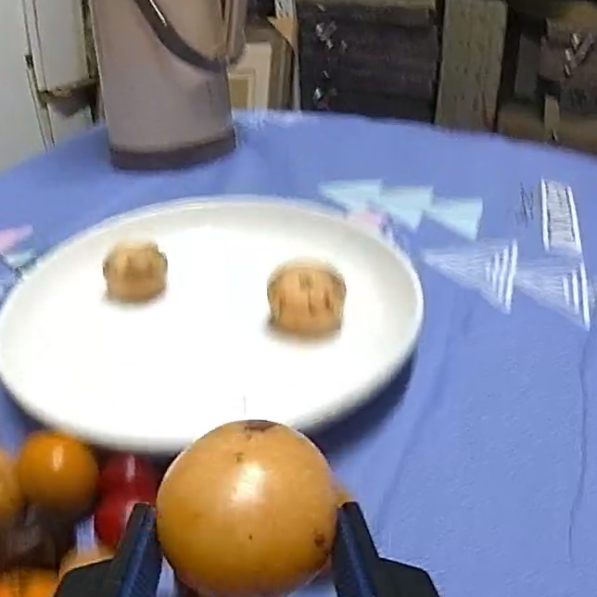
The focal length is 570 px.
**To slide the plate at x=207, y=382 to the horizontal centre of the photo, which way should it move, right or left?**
right

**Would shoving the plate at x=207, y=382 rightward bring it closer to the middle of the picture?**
yes

